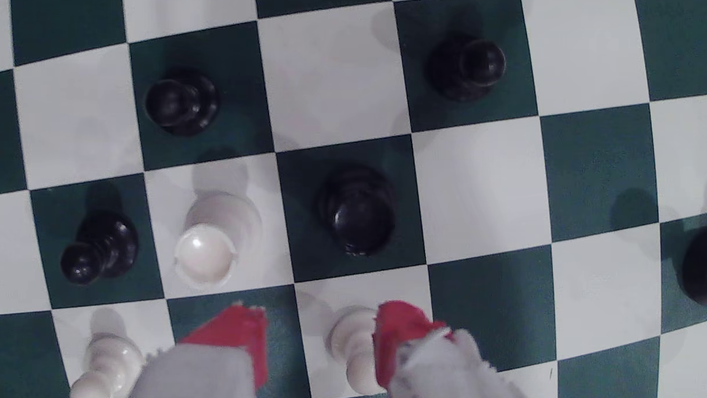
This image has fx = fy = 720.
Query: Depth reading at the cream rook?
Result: ~16.5 cm
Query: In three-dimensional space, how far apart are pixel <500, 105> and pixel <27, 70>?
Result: ~13.7 cm
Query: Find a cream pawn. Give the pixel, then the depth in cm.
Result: <353, 348>, 19.6 cm
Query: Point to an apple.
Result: I'd need a view that shows the apple, and this one doesn't.
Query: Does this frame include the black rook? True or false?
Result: true
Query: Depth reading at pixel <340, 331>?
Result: ~19.8 cm
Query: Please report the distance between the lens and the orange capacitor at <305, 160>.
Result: No orange capacitor in view, so I can't say.
